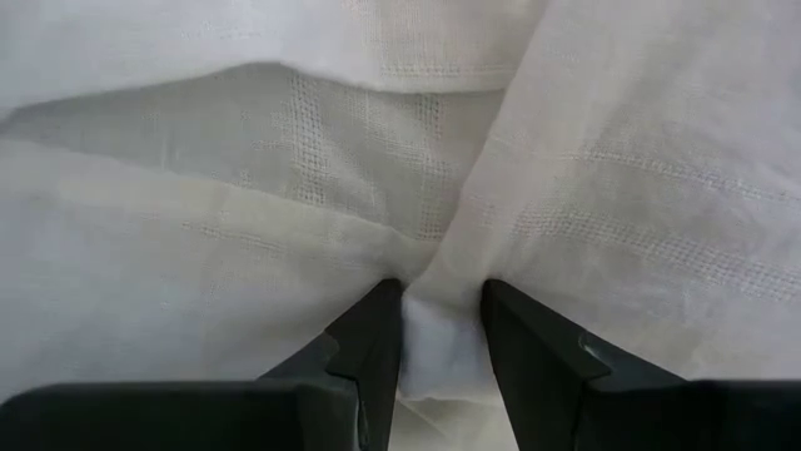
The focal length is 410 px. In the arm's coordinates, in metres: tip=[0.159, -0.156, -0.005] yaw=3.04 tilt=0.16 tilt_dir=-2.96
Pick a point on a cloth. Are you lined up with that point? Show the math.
Cloth: pixel (546, 144)
Going straight down, the gripper lands at: (441, 300)
Gap right in the image ≈ 0.024 m
Gap up in the image ≈ 0.041 m
Image right, in the arm's axes = (cos(yaw), sin(yaw)) = (cos(3.04), sin(3.04)) = (-0.995, 0.101)
Image up, in the arm's axes = (-sin(yaw), cos(yaw)) = (-0.101, -0.995)
Move = gap right × image right + gap up × image up = 0.024 × (-0.995, 0.101) + 0.041 × (-0.101, -0.995) = (-0.028, -0.038) m
Goal = tip + move = (0.159, -0.156) + (-0.028, -0.038) = (0.131, -0.194) m
Distance to move = √((-0.028)² + (-0.038)²) = 0.047 m
Lined up (within 0.02 m)? 0.047 ≥ 0.02, so no
